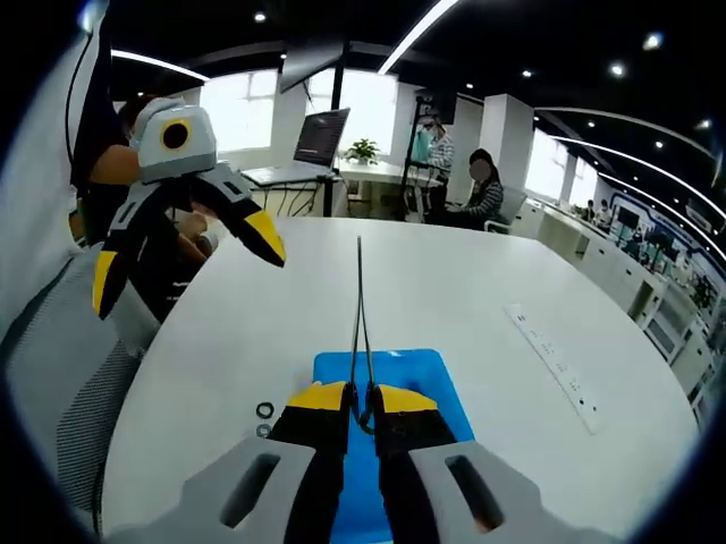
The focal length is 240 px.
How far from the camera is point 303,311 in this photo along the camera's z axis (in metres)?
0.335

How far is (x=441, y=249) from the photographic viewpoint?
0.595m

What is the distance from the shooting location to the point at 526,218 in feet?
8.362

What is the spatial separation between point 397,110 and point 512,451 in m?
4.701

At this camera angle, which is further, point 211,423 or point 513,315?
point 513,315

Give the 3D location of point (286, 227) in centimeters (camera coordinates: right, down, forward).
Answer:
(-21.0, -13.4, 61.3)

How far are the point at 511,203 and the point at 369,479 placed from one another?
2.266m

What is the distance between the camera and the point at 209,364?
8.83 inches

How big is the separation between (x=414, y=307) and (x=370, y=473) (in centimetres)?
26.1

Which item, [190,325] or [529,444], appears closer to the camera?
[529,444]

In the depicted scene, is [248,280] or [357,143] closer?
[248,280]

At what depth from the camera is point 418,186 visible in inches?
83.60

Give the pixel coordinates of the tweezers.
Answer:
(360, 305)

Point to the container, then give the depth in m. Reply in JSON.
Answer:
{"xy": [437, 384], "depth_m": 0.208}

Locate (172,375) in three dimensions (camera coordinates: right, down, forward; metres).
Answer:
(-0.223, 0.115, 0.195)

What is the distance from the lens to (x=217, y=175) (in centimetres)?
17.4

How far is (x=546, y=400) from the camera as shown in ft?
0.709

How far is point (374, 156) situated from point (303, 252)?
3015 mm

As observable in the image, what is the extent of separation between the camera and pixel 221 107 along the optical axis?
3.026 m
